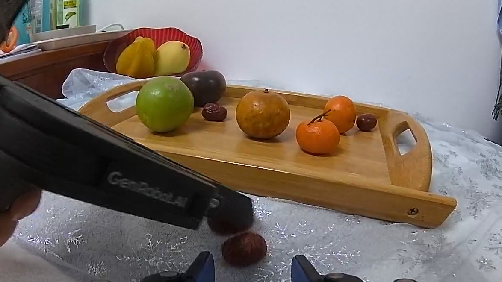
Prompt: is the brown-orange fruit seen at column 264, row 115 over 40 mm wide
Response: Yes.

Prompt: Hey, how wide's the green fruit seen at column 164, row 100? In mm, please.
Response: Approx. 58 mm.

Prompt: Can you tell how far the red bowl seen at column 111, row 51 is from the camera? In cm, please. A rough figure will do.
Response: Approx. 62 cm.

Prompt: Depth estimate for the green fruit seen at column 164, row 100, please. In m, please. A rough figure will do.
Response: Approx. 0.29 m.

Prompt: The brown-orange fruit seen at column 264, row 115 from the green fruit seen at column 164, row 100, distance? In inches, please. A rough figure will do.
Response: Approx. 4 in.

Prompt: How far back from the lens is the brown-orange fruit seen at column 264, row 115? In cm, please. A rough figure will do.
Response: Approx. 29 cm.

